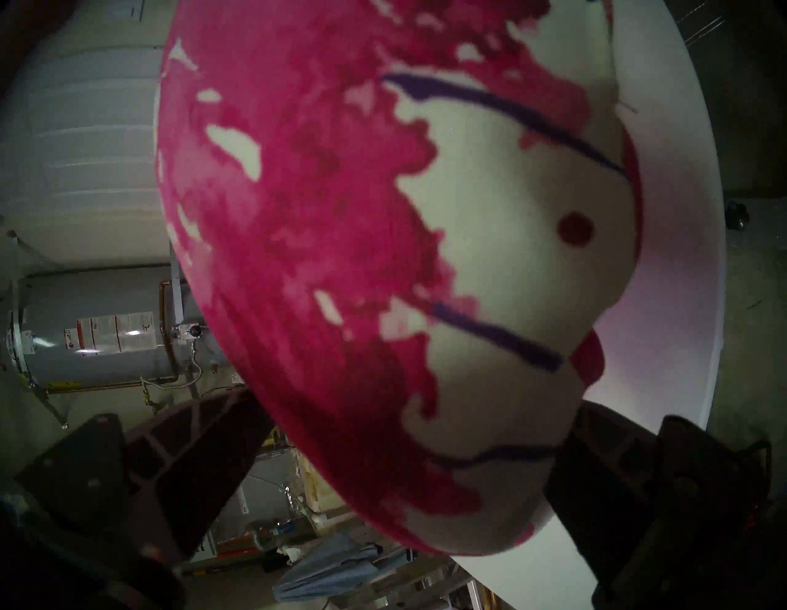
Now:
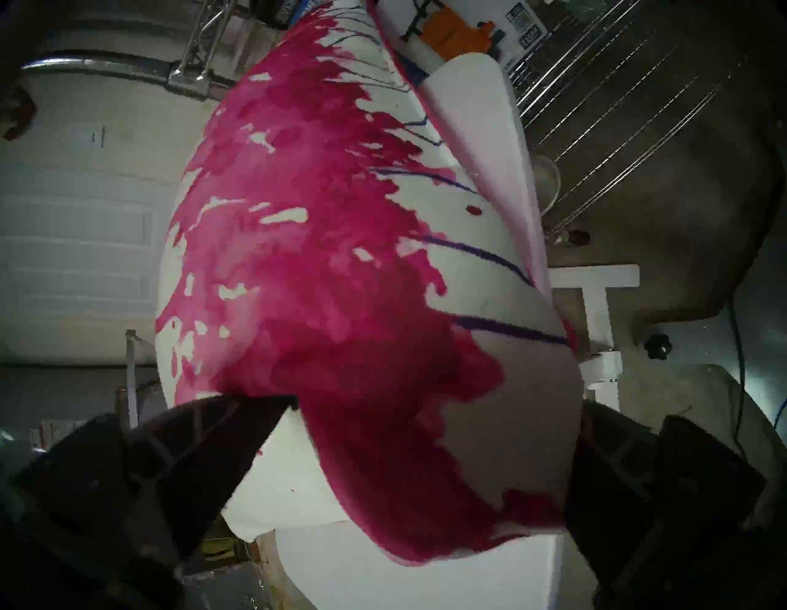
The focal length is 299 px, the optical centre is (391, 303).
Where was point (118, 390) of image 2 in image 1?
[162, 282]
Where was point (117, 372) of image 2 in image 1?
[162, 269]
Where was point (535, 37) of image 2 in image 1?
out of view
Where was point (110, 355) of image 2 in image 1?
[154, 253]
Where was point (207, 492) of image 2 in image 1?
on the gripper
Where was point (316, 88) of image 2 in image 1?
out of view
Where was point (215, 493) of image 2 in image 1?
on the gripper
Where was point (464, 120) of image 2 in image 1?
out of view
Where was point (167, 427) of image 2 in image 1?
on the gripper
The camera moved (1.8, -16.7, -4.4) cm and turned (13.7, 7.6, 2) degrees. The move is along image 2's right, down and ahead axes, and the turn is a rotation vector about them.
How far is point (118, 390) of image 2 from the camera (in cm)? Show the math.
Same point in image 1: (162, 282)
Lens distortion: too large to triangulate
Depth ~ 122.9 cm
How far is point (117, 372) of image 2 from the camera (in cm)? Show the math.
Same point in image 1: (162, 269)
Lens distortion: too large to triangulate
Depth ~ 134.6 cm
